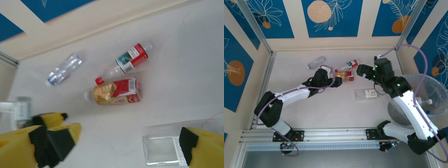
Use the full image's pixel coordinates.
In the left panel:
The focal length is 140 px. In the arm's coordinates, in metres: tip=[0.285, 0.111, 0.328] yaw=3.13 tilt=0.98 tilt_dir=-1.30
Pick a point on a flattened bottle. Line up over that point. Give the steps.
Flattened bottle: pixel (161, 150)
Spot straight below the gripper: (159, 147)
Offset right in the image ≈ 0.002 m
Offset up in the image ≈ -0.009 m
Image right, in the arm's axes = (cos(yaw), sin(yaw)) = (cos(3.13), sin(3.13)) = (-1.000, 0.012)
Image up, in the arm's axes = (-sin(yaw), cos(yaw)) = (-0.012, -1.000)
Move = offset right × image right + offset up × image up = 0.002 × (-1.000, 0.012) + (-0.009) × (-0.012, -1.000) = (-0.002, 0.009) m
New position = tip + move = (0.285, 0.111) + (-0.002, 0.009) = (0.283, 0.120) m
Distance to move = √((-0.002)² + 0.009²) = 0.009 m
Already lined up (within 0.02 m)? 0.009 < 0.02, so yes
